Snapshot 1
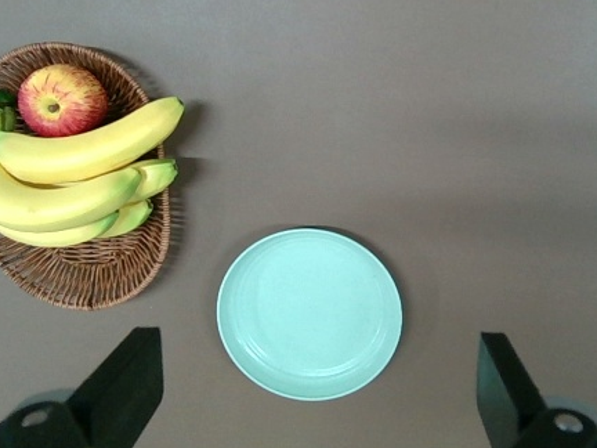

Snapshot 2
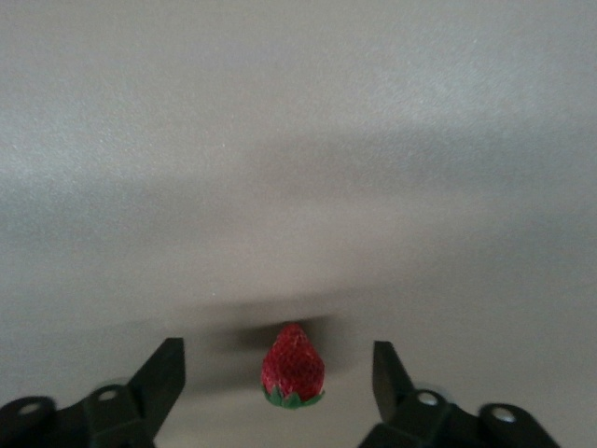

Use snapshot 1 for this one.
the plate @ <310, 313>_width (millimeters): 202
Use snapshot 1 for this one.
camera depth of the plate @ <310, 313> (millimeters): 592
